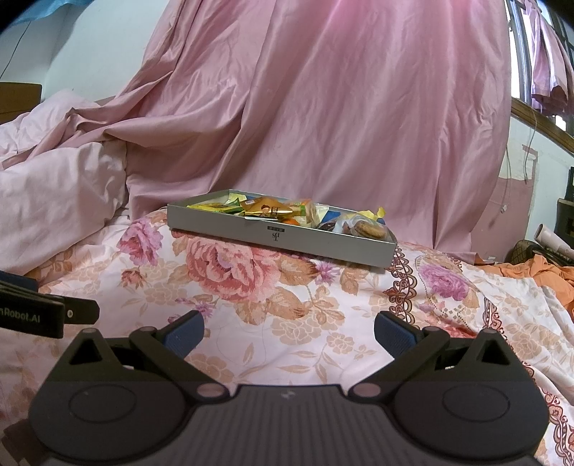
**Question:** Under 200 mm from the camera, the spot at x=193, y=235?
1. No
2. Yes
**Answer:** 1.

**Question:** Under 240 mm from the camera, the spot at x=118, y=131?
1. Yes
2. No
**Answer:** 2.

**Question:** Under 900 mm from the camera, the spot at x=300, y=209?
1. Yes
2. No
**Answer:** 1.

